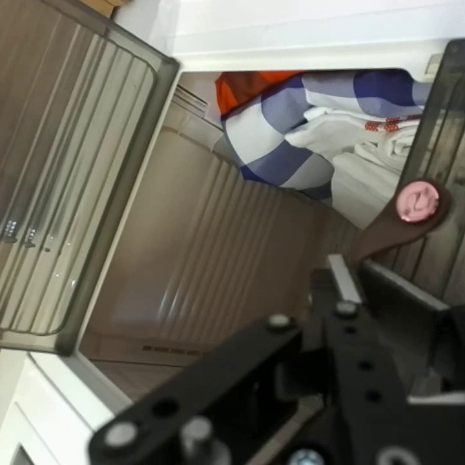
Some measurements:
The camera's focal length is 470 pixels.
Question: Depth reading at the pink stud @ (418,199)? Reply in plain English.
Answer: Depth: 15.8 cm.

Question: Tell me the distance from the viewpoint to the blue-checked cloth @ (380,94). Reply in plain English.
Answer: I'd estimate 26.1 cm.

Question: Set the gripper width for the pink stud @ (418,199): how wide is it? Reply in plain English.
Answer: It measures about 1.5 cm.

Question: Quick check: how far is the pink stud @ (418,199) from the blue-checked cloth @ (380,94)? Reply in plain English.
Answer: About 12.2 cm apart.

